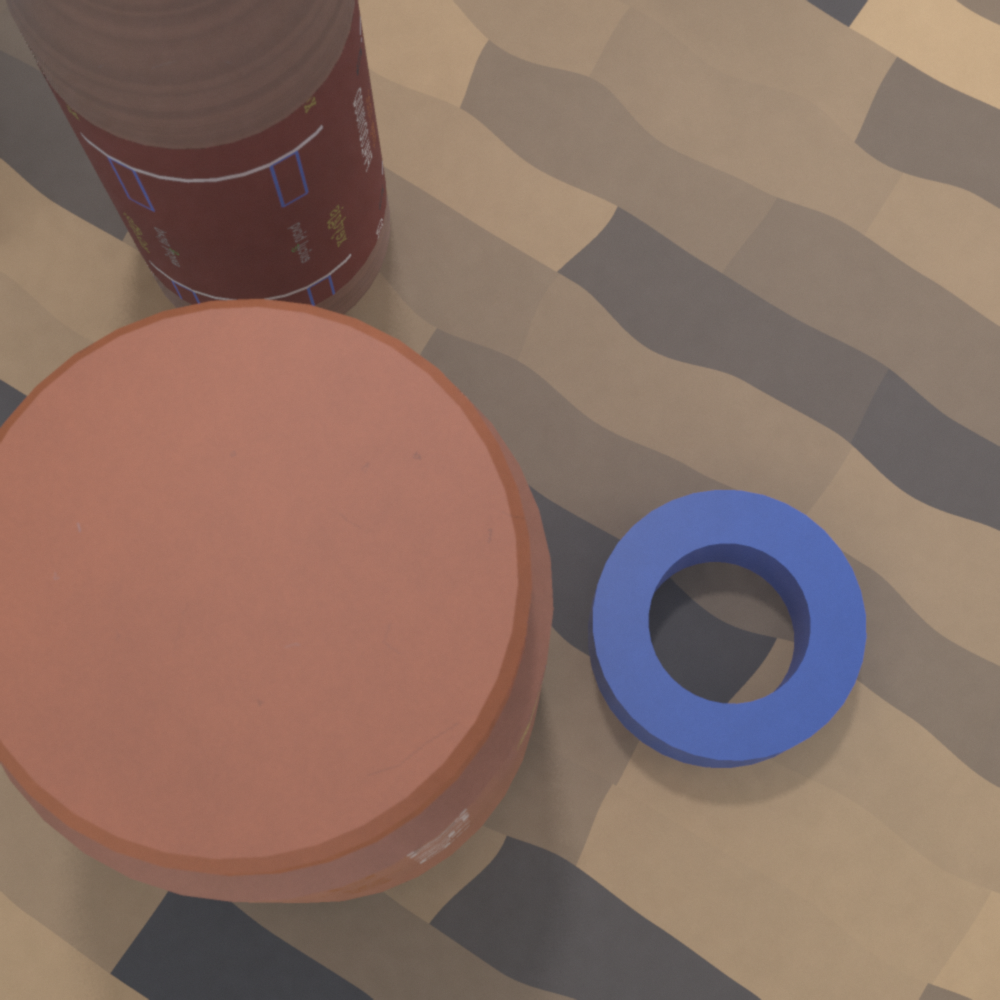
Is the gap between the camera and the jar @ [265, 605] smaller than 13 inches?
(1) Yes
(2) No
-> 1
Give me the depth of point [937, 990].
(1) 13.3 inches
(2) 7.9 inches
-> 1
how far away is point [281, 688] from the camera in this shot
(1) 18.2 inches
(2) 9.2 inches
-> 2
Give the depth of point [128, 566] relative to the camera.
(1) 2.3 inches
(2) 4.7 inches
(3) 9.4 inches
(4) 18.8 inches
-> 3
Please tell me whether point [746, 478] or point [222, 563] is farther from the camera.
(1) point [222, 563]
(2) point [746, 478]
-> 2
